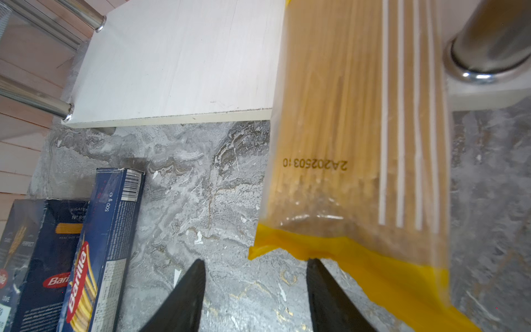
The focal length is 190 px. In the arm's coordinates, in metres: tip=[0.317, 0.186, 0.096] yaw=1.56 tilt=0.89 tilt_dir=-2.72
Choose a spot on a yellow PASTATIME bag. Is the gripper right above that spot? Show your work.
Yellow PASTATIME bag: pixel (356, 195)
Spot straight below the gripper: (292, 250)
Error right in the picture ≈ 0.052 m
Error up in the picture ≈ 0.030 m
Picture right, in the arm's axes = (cos(yaw), sin(yaw)) = (cos(1.56), sin(1.56)) = (0.011, 1.000)
Picture up, in the arm's axes = (-sin(yaw), cos(yaw)) = (-1.000, 0.011)
Move = error right · picture right + error up · picture up = 0.052 · (0.011, 1.000) + 0.030 · (-1.000, 0.011) = (-0.029, 0.052) m
Goal = tip + move = (0.317, 0.186) + (-0.029, 0.052) = (0.288, 0.238) m
Distance to move = √((-0.029)² + 0.052²) = 0.060 m
Lined up (within 0.02 m)? 0.060 ≥ 0.02, so no
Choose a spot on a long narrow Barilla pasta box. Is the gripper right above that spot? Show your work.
Long narrow Barilla pasta box: pixel (94, 289)
Spot straight below the gripper: (292, 250)
Error right in the picture ≈ -0.230 m
Error up in the picture ≈ -0.046 m
Picture right, in the arm's axes = (cos(yaw), sin(yaw)) = (cos(1.56), sin(1.56)) = (0.011, 1.000)
Picture up, in the arm's axes = (-sin(yaw), cos(yaw)) = (-1.000, 0.011)
Move = error right · picture right + error up · picture up = -0.230 · (0.011, 1.000) + (-0.046) · (-1.000, 0.011) = (0.043, -0.231) m
Goal = tip + move = (0.317, 0.186) + (0.043, -0.231) = (0.360, -0.045) m
Distance to move = √(0.043² + (-0.231)²) = 0.235 m
Lined up (within 0.02 m)? 0.235 ≥ 0.02, so no
